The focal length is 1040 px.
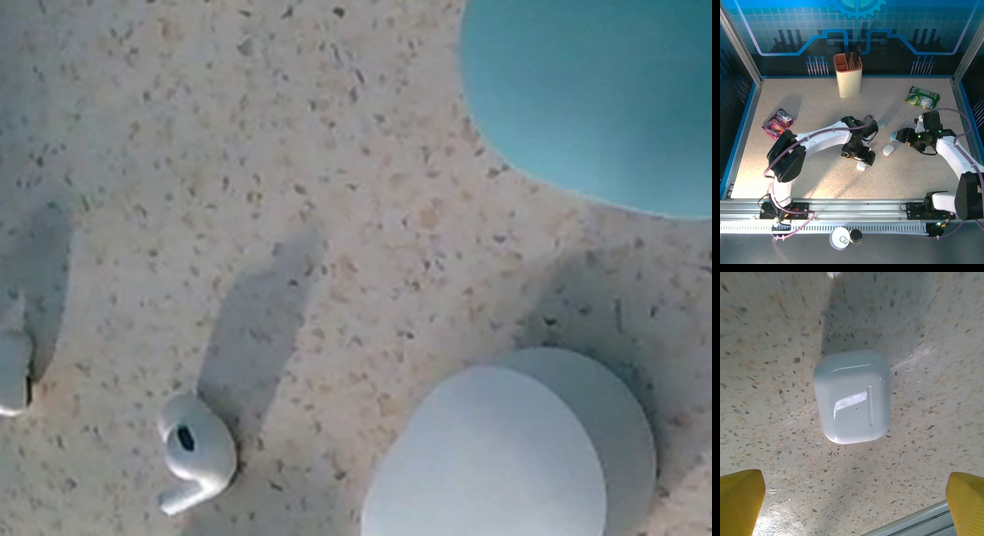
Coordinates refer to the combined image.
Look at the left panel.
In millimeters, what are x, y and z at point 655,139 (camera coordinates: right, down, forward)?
(42, -18, 142)

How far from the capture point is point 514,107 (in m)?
0.16

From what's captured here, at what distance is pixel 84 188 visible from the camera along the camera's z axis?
0.27 metres

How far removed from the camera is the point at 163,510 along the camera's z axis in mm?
271

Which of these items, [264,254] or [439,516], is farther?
[264,254]

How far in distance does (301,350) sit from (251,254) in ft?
0.08

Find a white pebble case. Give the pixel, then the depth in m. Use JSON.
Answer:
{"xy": [503, 510], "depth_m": 0.166}

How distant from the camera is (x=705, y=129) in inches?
5.35

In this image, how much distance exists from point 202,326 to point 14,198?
0.08 meters

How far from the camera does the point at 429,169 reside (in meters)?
0.20

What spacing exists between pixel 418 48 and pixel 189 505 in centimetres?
12.4

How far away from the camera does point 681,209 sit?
0.14 m

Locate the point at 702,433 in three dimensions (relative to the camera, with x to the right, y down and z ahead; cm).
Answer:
(5.8, 2.8, 16.8)

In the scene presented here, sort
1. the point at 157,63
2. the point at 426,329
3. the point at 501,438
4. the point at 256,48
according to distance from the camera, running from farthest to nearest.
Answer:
the point at 157,63 > the point at 256,48 > the point at 426,329 > the point at 501,438

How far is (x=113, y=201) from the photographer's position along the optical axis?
267 millimetres

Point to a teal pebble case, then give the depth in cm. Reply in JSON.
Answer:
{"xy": [663, 63], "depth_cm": 13.9}

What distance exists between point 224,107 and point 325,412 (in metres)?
0.07

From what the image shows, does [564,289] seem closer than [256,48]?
Yes

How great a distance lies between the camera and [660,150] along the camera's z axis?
141 mm
